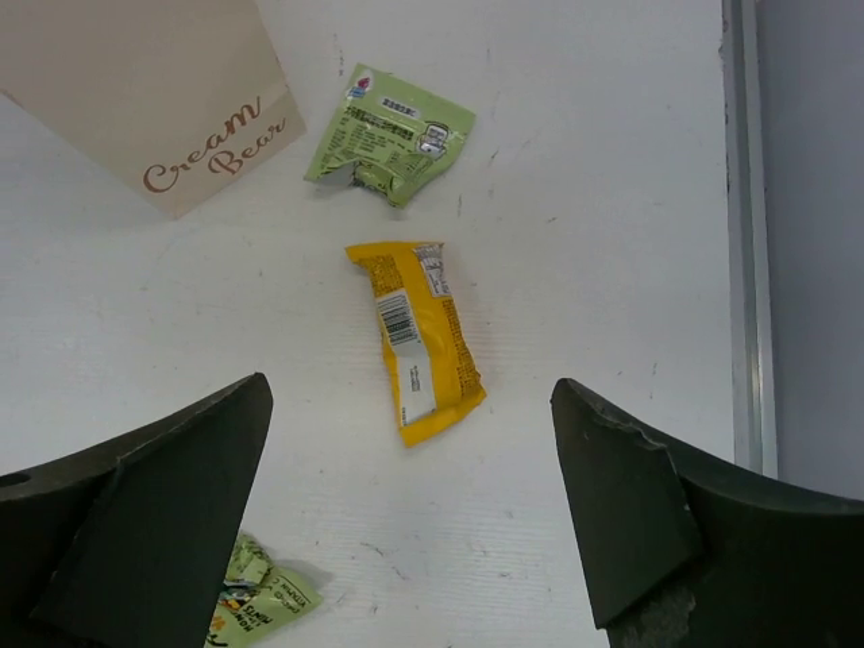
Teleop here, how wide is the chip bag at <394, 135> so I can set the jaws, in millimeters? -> roughly 84 millimeters
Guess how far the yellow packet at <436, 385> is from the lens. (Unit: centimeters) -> roughly 32.0 centimeters
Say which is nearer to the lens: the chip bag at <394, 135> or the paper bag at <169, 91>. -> the paper bag
